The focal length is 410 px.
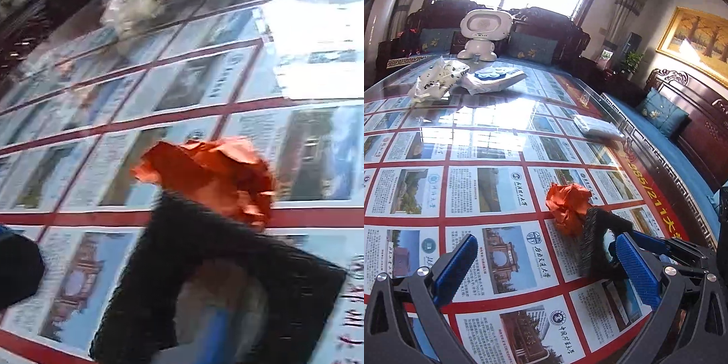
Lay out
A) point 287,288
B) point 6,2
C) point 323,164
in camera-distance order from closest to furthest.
point 287,288 < point 323,164 < point 6,2

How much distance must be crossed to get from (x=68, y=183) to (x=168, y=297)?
6.96 inches

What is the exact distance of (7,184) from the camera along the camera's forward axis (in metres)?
0.338

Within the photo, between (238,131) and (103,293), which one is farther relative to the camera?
(238,131)

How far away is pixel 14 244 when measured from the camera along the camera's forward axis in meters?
0.107

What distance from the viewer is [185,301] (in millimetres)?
123

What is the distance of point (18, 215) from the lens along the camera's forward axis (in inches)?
11.40

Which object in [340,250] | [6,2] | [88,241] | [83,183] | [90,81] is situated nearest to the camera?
[340,250]

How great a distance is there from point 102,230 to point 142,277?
0.100 m

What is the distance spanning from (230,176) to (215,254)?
0.153 ft

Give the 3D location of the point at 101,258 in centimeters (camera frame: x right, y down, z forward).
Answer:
(-4.3, 3.9, 21.0)

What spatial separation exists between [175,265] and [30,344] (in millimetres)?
122

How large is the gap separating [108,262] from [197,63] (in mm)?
177

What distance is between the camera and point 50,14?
1.707m

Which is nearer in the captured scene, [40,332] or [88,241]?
[40,332]

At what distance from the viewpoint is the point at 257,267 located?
111 millimetres

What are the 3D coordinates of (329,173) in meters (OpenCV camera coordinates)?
(0.065, -0.004, 0.175)

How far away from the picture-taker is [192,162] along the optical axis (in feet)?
0.521

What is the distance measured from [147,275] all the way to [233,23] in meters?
0.274

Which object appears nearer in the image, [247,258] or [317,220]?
[247,258]

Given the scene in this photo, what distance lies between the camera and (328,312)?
0.331 feet

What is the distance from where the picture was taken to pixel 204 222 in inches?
4.86

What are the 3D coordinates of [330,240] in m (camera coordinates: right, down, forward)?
(0.057, 0.023, 0.151)
